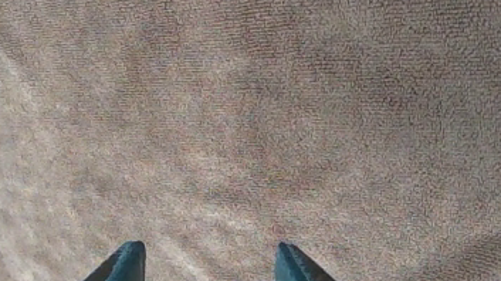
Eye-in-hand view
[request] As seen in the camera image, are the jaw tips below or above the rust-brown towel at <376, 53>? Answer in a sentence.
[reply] The jaw tips appear below the rust-brown towel at <376, 53> in the camera image.
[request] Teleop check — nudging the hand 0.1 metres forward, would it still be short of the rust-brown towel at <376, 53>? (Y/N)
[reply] N.
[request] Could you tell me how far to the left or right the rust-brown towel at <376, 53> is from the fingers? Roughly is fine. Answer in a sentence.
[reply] Lining my fingers up with the rust-brown towel at <376, 53> takes a sideways move of 5 centimetres to the right.
